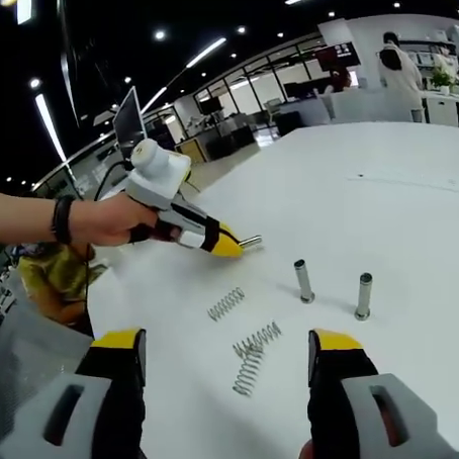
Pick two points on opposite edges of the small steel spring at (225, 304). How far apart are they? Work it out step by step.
Physical size ~ 5.5 cm
Edge pixels: (210, 317), (242, 291)
Size in the image = sqrt((242 - 210)**2 + (317 - 291)**2) = 41 px
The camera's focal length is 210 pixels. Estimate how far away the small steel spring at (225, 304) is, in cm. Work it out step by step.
Depth = focal length * physical size / size in the image = 210 * 5.5 / 41 = 28.2 cm
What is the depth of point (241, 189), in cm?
58.6
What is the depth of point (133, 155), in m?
0.22
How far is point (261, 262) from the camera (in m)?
0.31
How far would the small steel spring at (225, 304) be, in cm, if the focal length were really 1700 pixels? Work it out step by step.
Depth = focal length * physical size / size in the image = 1700 * 5.5 / 41 = 228.0 cm
